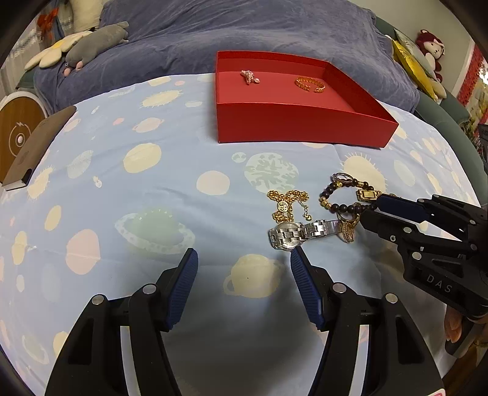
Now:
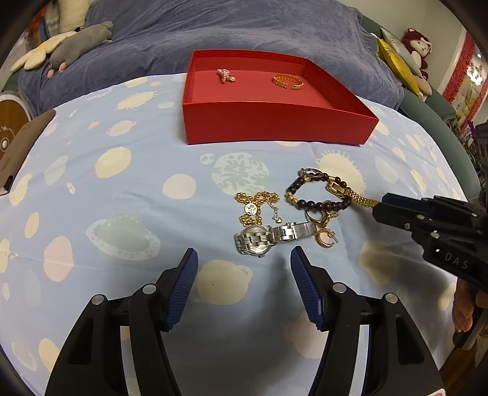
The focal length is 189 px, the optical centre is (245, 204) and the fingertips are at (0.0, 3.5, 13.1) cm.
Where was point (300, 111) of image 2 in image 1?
[324, 114]
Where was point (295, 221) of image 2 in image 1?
[324, 218]
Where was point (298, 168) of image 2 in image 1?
[330, 174]
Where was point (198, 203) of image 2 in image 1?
[231, 199]
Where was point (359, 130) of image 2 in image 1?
[380, 134]
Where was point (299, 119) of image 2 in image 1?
[325, 122]
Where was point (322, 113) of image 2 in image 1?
[345, 116]
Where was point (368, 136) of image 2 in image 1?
[388, 139]
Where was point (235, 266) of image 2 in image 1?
[268, 260]
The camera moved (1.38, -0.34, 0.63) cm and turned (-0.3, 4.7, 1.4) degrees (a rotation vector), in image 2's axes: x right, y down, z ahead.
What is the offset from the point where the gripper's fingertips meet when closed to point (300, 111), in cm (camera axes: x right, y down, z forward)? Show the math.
Same point in image 1: (324, 114)
Lens distortion: too large to triangulate
Depth ≈ 16.8 cm
Right of the camera ≈ 5.6 cm
Down from the camera ≈ -9.4 cm
Offset = (right, down, depth) − fingertips = (5.6, -9.4, 16.8) − (0.0, 3.5, 13.1) = (5.6, -12.9, 3.7) cm
Between the fingers? no
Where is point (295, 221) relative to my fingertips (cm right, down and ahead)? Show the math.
Same point in image 1: (324, 218)
Lens distortion: too large to triangulate
Depth ≈ 15.3 cm
Right of the camera ≈ 4.2 cm
Down from the camera ≈ 1.3 cm
Offset = (right, down, depth) − fingertips = (4.2, 1.3, 15.3) − (0.0, 3.5, 13.1) = (4.2, -2.2, 2.2) cm
Between the fingers? no
